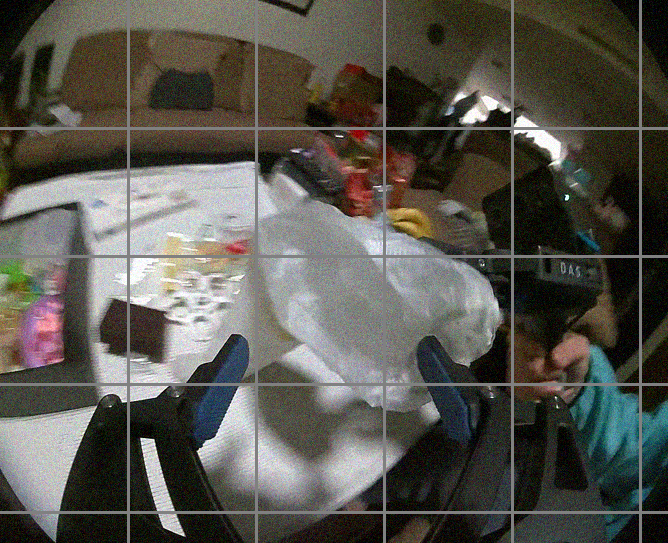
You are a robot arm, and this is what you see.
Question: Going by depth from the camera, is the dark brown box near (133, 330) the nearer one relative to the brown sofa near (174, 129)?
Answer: yes

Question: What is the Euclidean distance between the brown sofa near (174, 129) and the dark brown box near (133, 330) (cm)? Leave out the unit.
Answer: 104.3

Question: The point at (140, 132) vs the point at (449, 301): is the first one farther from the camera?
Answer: yes

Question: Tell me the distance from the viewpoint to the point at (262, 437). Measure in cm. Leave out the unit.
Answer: 26.6

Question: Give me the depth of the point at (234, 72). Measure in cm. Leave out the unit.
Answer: 119.7

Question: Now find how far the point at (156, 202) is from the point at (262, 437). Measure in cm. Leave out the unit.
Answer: 50.6

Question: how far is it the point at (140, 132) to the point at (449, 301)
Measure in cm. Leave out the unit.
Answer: 125.2

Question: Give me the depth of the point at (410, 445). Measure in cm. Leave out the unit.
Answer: 32.4

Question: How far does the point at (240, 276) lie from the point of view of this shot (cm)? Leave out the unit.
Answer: 41.2

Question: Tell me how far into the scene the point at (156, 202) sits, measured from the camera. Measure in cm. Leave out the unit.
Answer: 46.0

